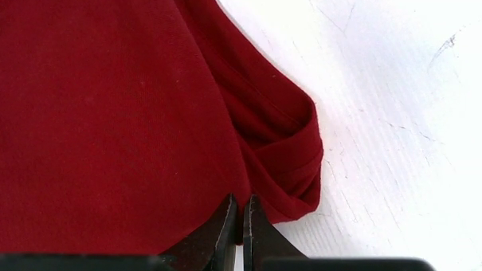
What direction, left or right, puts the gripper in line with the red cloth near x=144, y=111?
Left.

